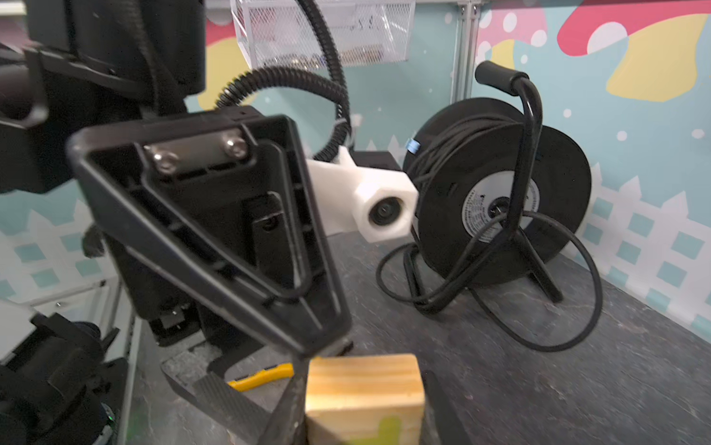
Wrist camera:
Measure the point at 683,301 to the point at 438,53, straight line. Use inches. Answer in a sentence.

The 3D distance between the point at 683,301 and the point at 438,53 comes to 23.9 inches.

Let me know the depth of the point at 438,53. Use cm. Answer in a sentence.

Relative to the camera, the point at 438,53 sits at a depth of 70.7 centimetres.

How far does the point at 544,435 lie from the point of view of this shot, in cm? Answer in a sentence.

The point at 544,435 has a depth from the camera of 34.6 centimetres.

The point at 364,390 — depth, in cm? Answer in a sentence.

The point at 364,390 appears at a camera distance of 8.2 centimetres.

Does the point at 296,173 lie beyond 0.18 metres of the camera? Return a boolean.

false

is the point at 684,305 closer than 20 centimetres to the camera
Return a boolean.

false

